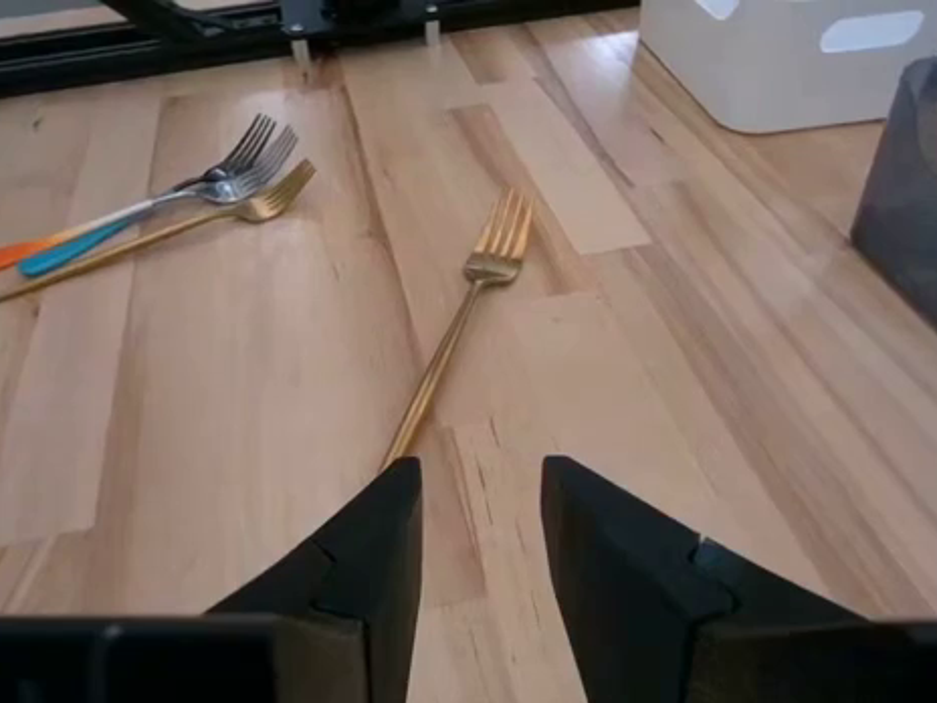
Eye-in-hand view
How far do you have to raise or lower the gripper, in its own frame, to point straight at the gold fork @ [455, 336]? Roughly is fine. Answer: Down by 4 centimetres.
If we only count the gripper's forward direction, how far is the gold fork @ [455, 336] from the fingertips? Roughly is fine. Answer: 19 centimetres.
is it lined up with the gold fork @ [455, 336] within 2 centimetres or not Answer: No.
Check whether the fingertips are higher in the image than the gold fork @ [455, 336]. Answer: No.
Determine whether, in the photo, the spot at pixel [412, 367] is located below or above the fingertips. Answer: Above.
